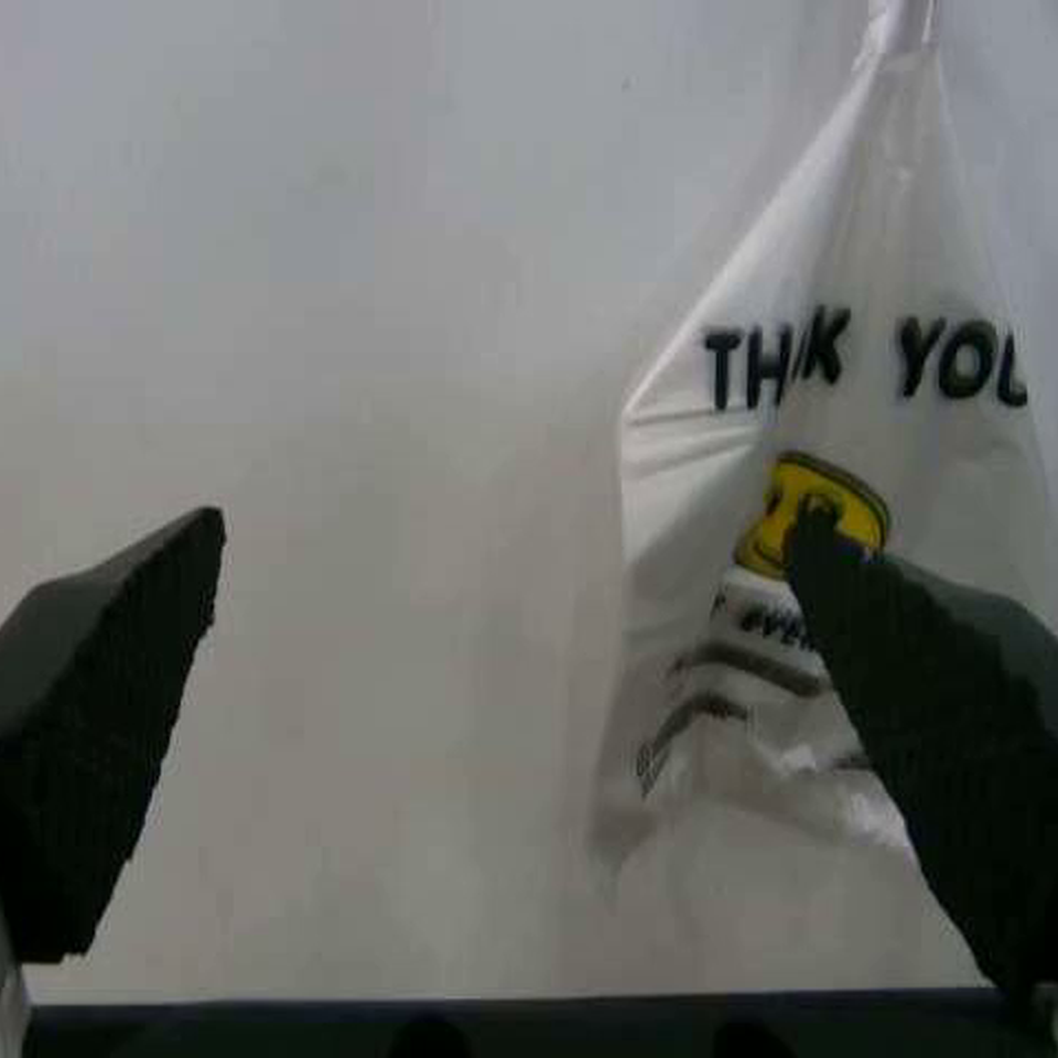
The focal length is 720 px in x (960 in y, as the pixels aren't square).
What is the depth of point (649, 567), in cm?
41.1
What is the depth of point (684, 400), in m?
0.401
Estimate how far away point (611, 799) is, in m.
0.489
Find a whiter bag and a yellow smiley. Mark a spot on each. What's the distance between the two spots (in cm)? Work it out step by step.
Whiter bag: pixel (838, 369), depth: about 42.3 cm
Yellow smiley: pixel (801, 474), depth: about 44.0 cm
Offset across the image: about 4.8 cm
Depth offset = 44.0 - 42.3 = 1.7 cm
Distance = sqrt(offset across the image^2 + depth offset^2) = sqrt(4.8^2 + 1.7^2) = 5.1 cm
